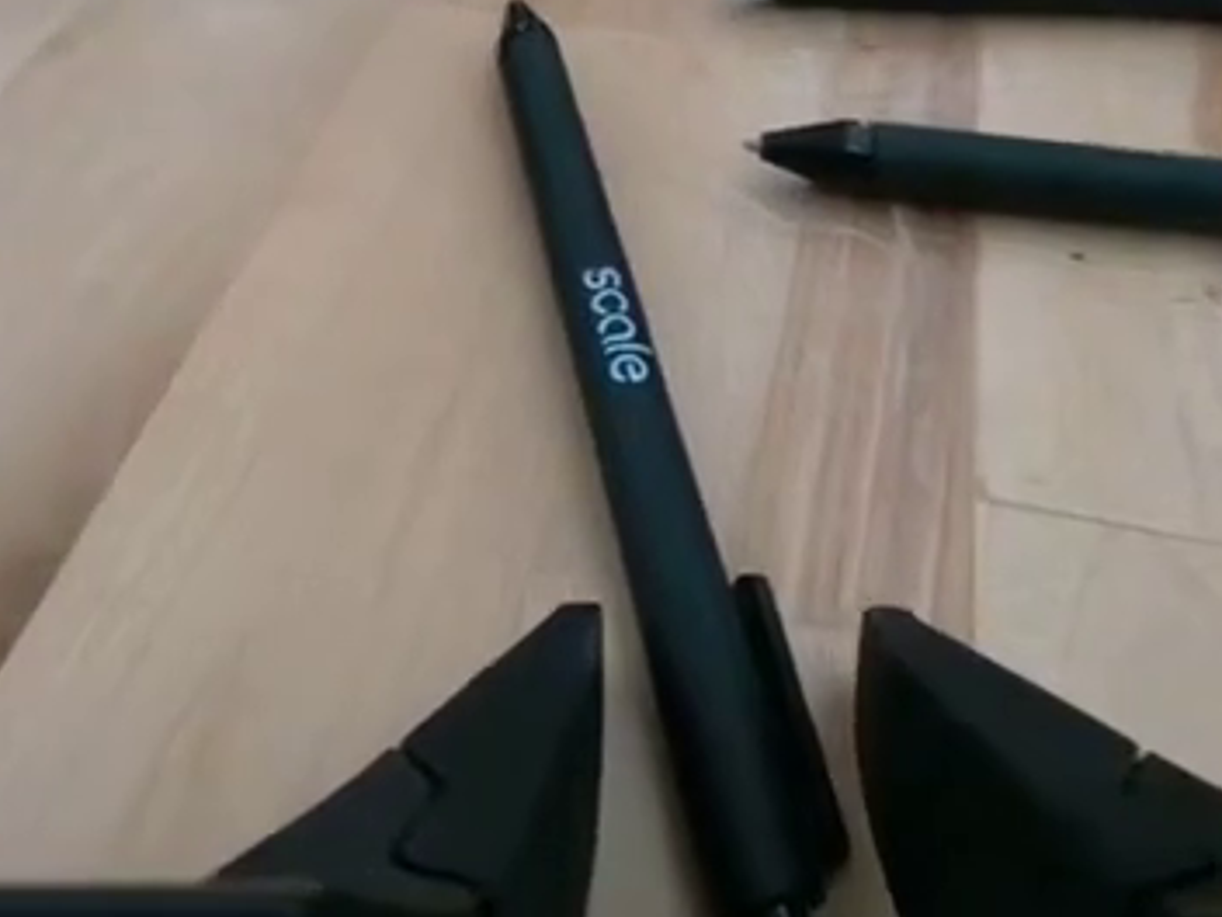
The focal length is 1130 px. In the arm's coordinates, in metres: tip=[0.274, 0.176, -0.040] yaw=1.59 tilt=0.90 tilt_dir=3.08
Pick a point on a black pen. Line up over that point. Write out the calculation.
Black pen: pixel (643, 439)
Where the gripper would land: (718, 661)
Error right in the picture ≈ -0.006 m
Error up in the picture ≈ 0.027 m
Picture right, in the arm's axes = (cos(yaw), sin(yaw)) = (cos(1.59), sin(1.59)) = (-0.019, 1.000)
Picture up, in the arm's axes = (-sin(yaw), cos(yaw)) = (-1.000, -0.019)
Move = error right × picture right + error up × picture up = -0.006 × (-0.019, 1.000) + 0.027 × (-1.000, -0.019) = (-0.027, -0.007) m
Target = tip + move = (0.274, 0.176) + (-0.027, -0.007) = (0.247, 0.169) m
Distance to move = √((-0.027)² + (-0.007)²) = 0.028 m
Lined up already (within 0.02 m)? 0.028 ≥ 0.02, so no
